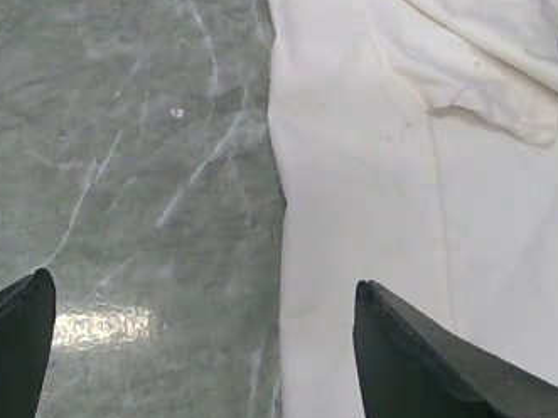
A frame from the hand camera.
<question>What's the range from the camera to the surface at [305, 120]?
[A] 15 inches
[B] 9 inches
[C] 6 inches
[D] 24 inches</question>
<answer>A</answer>
<question>Please report the distance between the lens and the surface at [454, 218].
[A] 15 inches
[B] 7 inches</question>
<answer>A</answer>
<question>Tell me the distance from the camera to the sleeve @ [450, 9].
[A] 8 inches
[B] 16 inches
[C] 4 inches
[D] 34 inches</question>
<answer>B</answer>
<question>Kindly provide the distance between the surface at [241, 95] and the sleeve @ [450, 9].
[A] 6 inches
[B] 3 inches</question>
<answer>A</answer>
